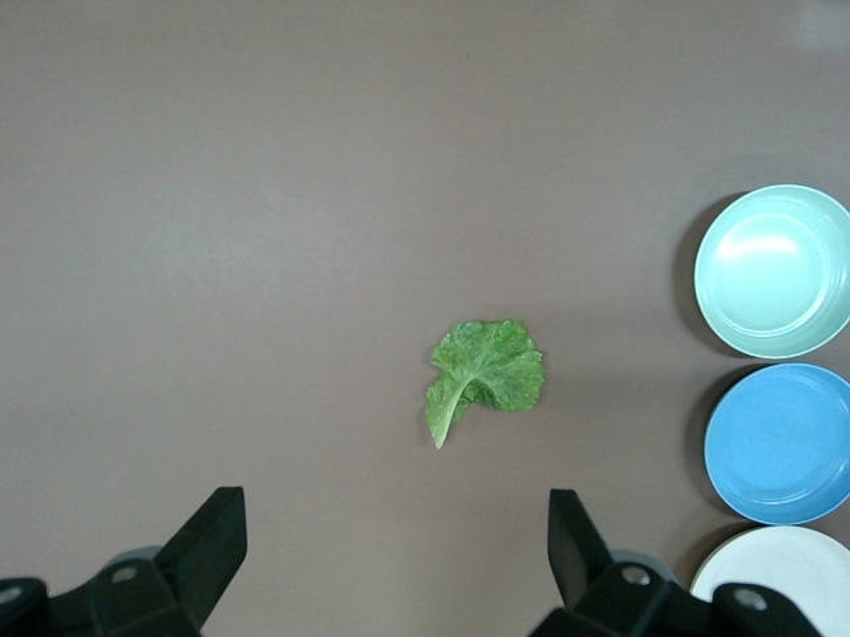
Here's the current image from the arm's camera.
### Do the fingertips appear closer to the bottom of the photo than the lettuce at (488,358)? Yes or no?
yes

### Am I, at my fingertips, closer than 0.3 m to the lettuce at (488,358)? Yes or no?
no

